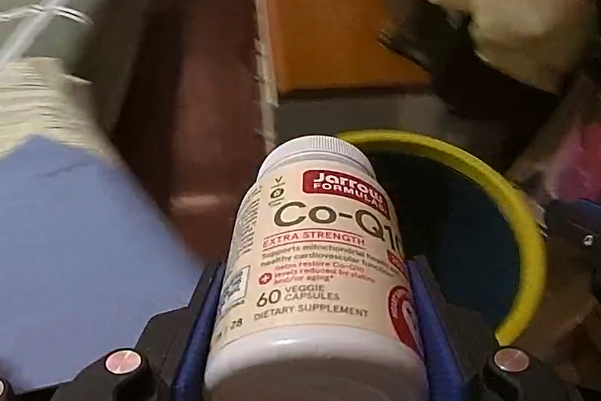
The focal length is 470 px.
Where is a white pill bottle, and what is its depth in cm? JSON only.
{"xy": [315, 356], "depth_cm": 7.3}
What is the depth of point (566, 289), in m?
0.48
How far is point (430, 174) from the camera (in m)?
0.43
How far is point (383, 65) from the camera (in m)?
0.73
